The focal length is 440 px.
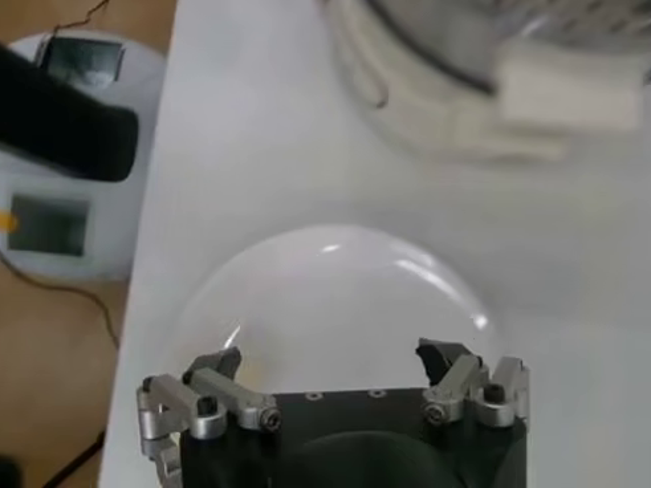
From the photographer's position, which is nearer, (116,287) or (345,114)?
(345,114)

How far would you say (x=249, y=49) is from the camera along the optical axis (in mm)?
456

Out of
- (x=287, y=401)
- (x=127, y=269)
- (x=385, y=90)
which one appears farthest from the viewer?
(x=127, y=269)

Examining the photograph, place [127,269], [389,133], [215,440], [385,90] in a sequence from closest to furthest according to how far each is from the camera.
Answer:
[215,440] < [385,90] < [389,133] < [127,269]

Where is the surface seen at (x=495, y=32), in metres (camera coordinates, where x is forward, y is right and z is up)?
(0.252, 0.096, 0.119)

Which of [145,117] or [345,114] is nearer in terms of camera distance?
[345,114]

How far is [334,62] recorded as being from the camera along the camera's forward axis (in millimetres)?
462

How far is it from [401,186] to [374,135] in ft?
0.194

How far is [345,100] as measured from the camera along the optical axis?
45.7cm

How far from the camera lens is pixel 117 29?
118.7 cm

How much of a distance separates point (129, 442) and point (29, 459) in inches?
36.60

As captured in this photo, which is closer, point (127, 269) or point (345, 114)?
point (345, 114)

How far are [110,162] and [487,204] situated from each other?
777 mm

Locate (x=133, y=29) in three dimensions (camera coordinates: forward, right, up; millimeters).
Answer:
(1191, -534, 593)

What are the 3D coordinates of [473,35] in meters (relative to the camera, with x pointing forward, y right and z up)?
(0.263, 0.088, 0.123)

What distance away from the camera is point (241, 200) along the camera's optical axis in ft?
1.406

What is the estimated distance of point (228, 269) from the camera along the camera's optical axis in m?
0.392

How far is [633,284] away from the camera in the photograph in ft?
1.479

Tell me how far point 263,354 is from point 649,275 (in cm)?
39.7

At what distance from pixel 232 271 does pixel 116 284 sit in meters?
0.866

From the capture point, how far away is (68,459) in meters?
1.040

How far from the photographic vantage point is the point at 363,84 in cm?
40.5

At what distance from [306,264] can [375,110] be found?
0.161m
